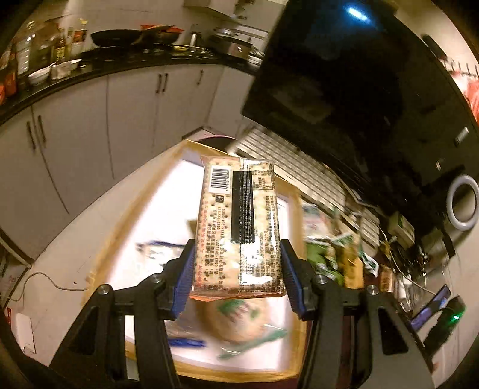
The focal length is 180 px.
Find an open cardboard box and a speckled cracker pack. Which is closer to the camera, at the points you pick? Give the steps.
Open cardboard box: at (128, 215), depth ≈ 17.8 cm
Speckled cracker pack: at (239, 206), depth ≈ 12.0 cm
Depths: 12.0 < 17.8
Answer: speckled cracker pack
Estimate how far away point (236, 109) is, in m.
1.50
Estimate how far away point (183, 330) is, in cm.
13.4
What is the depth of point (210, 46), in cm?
122.9
